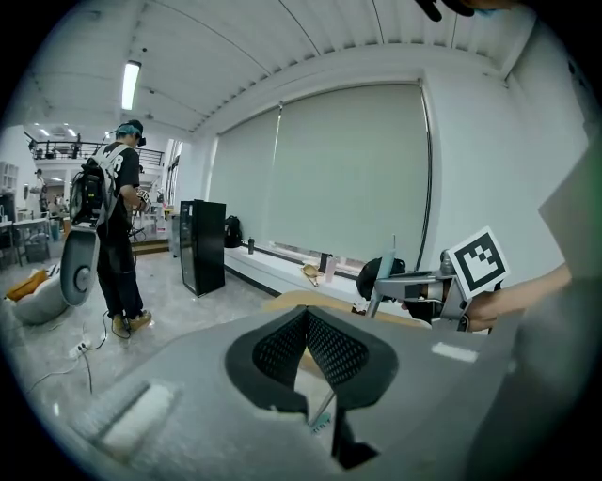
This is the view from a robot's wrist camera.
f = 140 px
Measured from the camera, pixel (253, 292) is 1.62 m away.
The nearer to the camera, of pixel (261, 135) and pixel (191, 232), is pixel (191, 232).
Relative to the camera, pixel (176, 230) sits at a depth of 2.12 m.
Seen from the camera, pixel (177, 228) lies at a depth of 2.12 m.
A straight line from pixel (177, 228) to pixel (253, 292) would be 1.98 m long.
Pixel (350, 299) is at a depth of 1.13 m.
